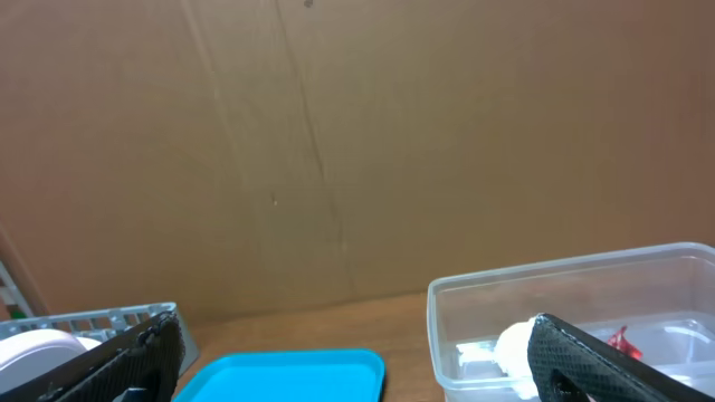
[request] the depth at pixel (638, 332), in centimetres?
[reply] Looks like 43.3 centimeters.
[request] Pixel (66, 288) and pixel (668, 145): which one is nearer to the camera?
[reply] Pixel (668, 145) is closer.
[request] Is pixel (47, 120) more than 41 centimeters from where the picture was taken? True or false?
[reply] True
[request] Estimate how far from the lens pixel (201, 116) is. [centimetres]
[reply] Around 63.5 centimeters.
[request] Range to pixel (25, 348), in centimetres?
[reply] Around 40.7 centimeters.
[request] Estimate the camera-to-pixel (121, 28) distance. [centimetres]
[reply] Depth: 61.2 centimeters.
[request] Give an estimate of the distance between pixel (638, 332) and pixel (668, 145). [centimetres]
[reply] Estimated: 29.8 centimeters.
